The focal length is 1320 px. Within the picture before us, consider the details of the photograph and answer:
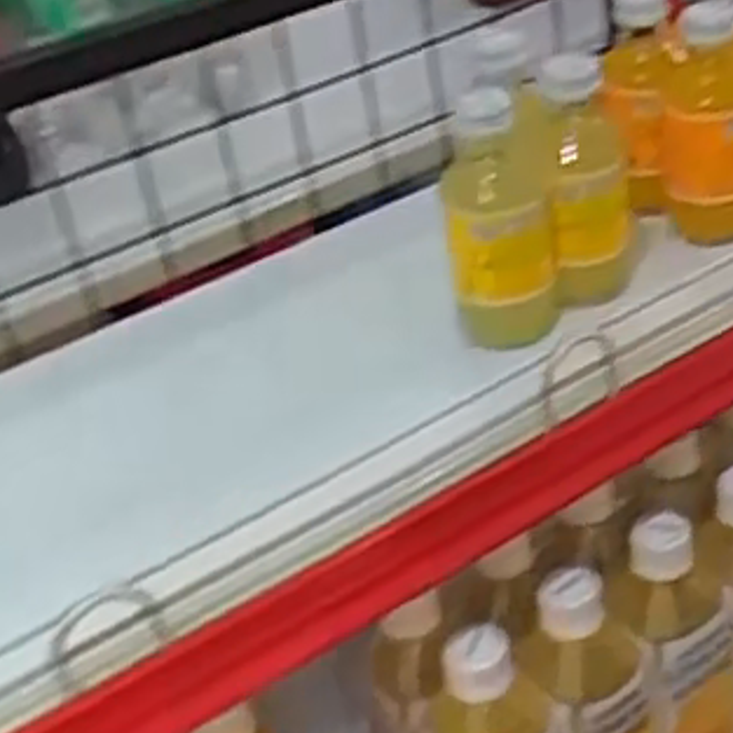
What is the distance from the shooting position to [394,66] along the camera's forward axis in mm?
812

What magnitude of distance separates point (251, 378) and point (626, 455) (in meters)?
0.247

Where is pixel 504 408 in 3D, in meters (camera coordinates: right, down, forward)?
(0.062, 0.019, 0.587)

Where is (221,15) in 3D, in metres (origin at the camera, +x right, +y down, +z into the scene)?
(-0.077, -0.188, 0.726)

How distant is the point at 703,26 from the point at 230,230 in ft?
1.011

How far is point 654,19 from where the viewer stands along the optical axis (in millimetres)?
704

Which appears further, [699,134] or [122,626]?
[699,134]

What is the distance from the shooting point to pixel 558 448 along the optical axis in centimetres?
60.9

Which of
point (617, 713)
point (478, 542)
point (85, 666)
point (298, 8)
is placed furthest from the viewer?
point (298, 8)

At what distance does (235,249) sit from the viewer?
0.839 m

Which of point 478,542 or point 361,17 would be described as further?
point 361,17

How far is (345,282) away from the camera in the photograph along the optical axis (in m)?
0.771

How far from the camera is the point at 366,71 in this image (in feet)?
2.638

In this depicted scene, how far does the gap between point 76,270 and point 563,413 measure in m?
0.302

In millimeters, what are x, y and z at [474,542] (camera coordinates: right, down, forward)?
(49, 79, 593)

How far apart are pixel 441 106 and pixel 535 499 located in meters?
0.352

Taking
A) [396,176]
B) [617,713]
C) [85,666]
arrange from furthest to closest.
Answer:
[396,176] → [617,713] → [85,666]

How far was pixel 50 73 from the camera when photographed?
0.715 metres

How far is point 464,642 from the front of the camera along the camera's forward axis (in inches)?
24.35

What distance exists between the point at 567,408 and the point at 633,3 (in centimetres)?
23.4

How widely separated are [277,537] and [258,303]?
0.789 feet

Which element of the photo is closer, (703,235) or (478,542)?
(478,542)

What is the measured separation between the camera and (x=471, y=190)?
0.646 meters
